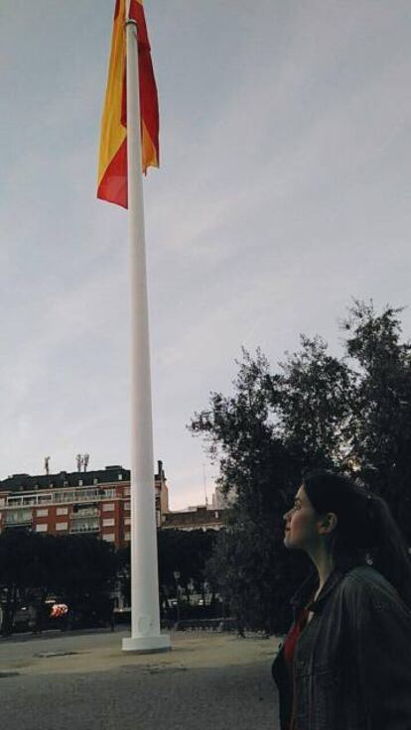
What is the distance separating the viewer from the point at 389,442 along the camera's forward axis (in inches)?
584

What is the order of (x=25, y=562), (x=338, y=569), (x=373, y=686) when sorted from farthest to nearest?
(x=25, y=562) > (x=338, y=569) > (x=373, y=686)

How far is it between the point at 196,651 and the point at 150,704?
1510 centimetres

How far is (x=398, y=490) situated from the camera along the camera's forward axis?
48.0ft

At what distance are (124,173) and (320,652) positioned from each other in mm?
29761

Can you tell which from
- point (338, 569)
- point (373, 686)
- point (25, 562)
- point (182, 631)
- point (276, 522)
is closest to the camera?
point (373, 686)

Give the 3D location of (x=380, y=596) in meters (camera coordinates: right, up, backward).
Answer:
(0.57, -0.75, -2.29)

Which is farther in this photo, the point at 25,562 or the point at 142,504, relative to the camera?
the point at 25,562

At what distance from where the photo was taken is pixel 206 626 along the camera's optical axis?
50.4 metres

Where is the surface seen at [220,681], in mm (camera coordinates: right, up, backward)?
(357, -7357, -16438)

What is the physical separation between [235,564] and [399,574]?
12.8 metres

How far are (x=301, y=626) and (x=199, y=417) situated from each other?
13.9m

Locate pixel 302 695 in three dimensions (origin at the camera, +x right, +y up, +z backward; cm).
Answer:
(33, -111, -238)

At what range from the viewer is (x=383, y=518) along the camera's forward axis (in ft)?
8.68

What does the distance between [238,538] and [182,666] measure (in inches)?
296

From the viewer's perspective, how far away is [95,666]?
73.2 ft

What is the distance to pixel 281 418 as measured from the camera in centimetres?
1611

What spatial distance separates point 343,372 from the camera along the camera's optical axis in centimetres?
1648

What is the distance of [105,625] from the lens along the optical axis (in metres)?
64.2

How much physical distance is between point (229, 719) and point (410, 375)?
7.83 metres

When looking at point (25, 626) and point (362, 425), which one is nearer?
point (362, 425)

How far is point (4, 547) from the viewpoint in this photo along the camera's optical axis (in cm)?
5975

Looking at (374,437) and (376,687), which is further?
(374,437)
